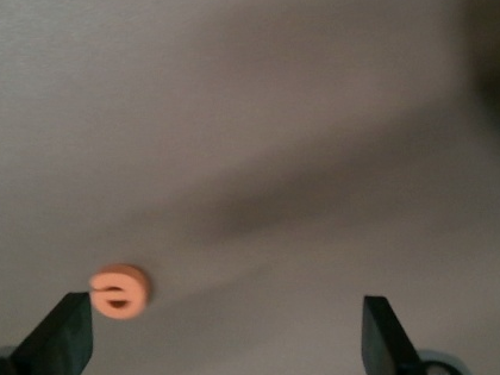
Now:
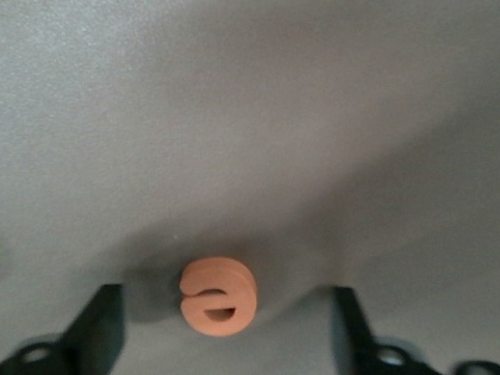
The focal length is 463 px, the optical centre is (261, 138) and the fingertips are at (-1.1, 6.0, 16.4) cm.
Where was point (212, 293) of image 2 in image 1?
[113, 289]
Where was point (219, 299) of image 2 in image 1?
[118, 294]
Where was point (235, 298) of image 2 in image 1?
[129, 294]
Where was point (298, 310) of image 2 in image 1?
[185, 302]
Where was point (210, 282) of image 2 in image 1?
[112, 282]
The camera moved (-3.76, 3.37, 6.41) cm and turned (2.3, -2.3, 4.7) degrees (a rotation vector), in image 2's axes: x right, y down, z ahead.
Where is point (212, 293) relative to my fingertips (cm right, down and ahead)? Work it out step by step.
Match in image 1: (113, 289)
Lens distortion: small
Without the rotation = (113, 289) rotated by (-2.3, 2.3, -4.7) degrees = (145, 319)
Disparity in x = 145 - 212 = -67 px
Pixels from centre = 145 - 261 = -116 px
Depth = (focal length * move right - pixels from centre * move ahead) / disparity = (463 * (-3.76) - (-116) * 6.41) / (-67) = (-1740.88 - (-743.56)) / (-67) = -997.32 / (-67) = 14.9 cm
Right of the camera = (x - centre x) * depth / focal length = (212 - 261) * 14.9 / 463 = -1.6 cm
Down from the camera = (y - centre y) * depth / focal length = (293 - 138) * 14.9 / 463 = 5.0 cm
Offset = (right, down, depth) - fingertips = (-1.6, 5.0, 14.9) - (-1.1, 6.0, 16.4) = (-0.5, -1.0, -1.5) cm
If I closed now, would that point be between the fingertips? maybe
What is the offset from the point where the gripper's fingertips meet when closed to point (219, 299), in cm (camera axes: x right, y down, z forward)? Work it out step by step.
Match in image 1: (118, 294)
Lens distortion: small
Without the rotation = (118, 294) rotated by (-2.3, 2.3, -4.7) degrees = (150, 324)
Disparity in x = 150 - 219 = -69 px
Pixels from centre = 150 - 261 = -111 px
Depth = (focal length * move right - pixels from centre * move ahead) / disparity = (463 * (-3.76) - (-111) * 6.41) / (-69) = (-1740.88 - (-711.51)) / (-69) = -1029.37 / (-69) = 14.9 cm
Right of the camera = (x - centre x) * depth / focal length = (219 - 261) * 14.9 / 463 = -1.4 cm
Down from the camera = (y - centre y) * depth / focal length = (299 - 138) * 14.9 / 463 = 5.2 cm
Offset = (right, down, depth) - fingertips = (-1.4, 5.2, 14.9) - (-1.1, 6.0, 16.4) = (-0.3, -0.8, -1.5) cm
If I closed now, would that point be between the fingertips? yes
